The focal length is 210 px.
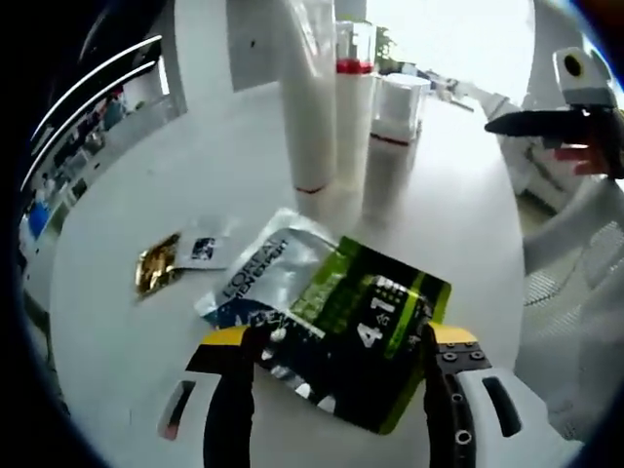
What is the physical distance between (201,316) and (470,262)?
0.22 meters

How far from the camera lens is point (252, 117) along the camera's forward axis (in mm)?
402

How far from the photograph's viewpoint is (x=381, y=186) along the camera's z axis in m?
0.14

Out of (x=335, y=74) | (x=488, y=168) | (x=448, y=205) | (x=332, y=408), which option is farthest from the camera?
(x=488, y=168)

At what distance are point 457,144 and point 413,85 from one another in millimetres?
307

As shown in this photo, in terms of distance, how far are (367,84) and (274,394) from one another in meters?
0.23

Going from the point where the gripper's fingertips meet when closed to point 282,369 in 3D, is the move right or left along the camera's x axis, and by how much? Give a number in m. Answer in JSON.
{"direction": "left", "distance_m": 0.027}

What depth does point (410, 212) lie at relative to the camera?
18.9 cm

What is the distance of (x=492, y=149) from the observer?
1.081ft

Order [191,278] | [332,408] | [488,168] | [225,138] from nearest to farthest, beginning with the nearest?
[332,408] < [191,278] < [488,168] < [225,138]

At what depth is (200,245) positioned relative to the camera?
0.539 ft

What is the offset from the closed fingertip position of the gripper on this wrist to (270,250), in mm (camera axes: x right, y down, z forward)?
(-45, -42, 33)

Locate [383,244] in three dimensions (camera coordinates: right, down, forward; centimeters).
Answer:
(4.3, 0.4, 16.4)

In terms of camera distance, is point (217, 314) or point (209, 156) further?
point (209, 156)

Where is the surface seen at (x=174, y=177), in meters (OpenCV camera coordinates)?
(-0.253, -0.100, 0.251)

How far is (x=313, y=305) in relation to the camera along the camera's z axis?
129mm

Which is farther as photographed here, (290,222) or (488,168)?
(488,168)

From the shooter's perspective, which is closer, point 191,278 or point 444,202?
point 191,278

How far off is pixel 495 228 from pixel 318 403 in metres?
0.23

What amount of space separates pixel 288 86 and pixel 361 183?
0.14m

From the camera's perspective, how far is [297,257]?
0.15 m

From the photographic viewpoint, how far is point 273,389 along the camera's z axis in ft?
0.32

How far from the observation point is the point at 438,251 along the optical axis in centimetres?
15.9

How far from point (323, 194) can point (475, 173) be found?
25.0cm

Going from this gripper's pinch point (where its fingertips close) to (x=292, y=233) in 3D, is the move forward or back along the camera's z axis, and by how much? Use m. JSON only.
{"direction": "forward", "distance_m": 0.044}

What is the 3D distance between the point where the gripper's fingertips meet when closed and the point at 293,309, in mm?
22

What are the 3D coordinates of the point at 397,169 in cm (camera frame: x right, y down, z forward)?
(4.4, -4.7, 12.8)
